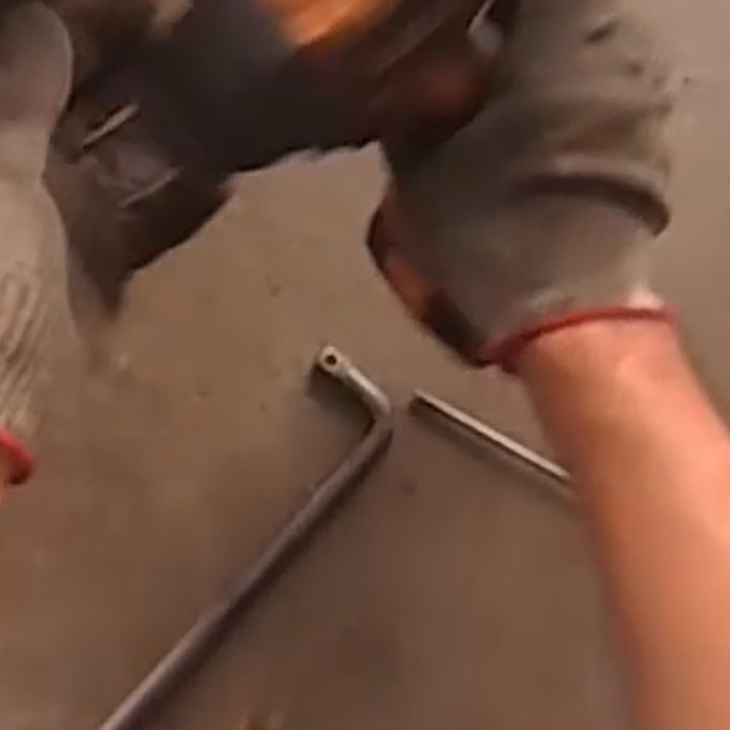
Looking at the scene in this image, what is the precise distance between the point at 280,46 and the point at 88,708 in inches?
16.50

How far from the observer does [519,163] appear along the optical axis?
0.444 meters

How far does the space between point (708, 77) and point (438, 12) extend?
396 mm

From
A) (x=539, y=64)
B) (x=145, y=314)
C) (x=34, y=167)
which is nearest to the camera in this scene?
(x=34, y=167)

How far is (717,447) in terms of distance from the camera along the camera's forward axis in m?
0.414

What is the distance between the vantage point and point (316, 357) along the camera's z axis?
0.704 meters

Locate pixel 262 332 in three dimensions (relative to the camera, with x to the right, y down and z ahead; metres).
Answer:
(-0.056, -0.018, 0.704)

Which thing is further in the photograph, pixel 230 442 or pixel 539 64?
pixel 230 442

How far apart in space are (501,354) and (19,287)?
177 mm

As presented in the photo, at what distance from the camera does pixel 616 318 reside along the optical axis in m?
0.440

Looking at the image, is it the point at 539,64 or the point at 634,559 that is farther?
the point at 539,64

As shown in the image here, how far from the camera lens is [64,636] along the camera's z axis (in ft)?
2.202

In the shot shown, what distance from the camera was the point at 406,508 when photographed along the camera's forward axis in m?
0.696

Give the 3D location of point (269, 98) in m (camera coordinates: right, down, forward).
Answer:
(-0.029, -0.081, 0.393)

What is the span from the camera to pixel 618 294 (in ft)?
1.512

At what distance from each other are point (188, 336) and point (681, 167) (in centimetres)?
29.5

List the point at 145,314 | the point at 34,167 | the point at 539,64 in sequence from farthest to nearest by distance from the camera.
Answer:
the point at 145,314 → the point at 539,64 → the point at 34,167

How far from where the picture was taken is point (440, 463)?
0.695m

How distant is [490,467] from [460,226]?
0.820 feet

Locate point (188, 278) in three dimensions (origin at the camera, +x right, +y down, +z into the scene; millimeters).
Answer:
(-96, -47, 699)

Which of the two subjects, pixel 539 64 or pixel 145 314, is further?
pixel 145 314

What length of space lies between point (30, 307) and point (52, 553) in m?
0.327

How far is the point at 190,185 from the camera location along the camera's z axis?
1.486ft
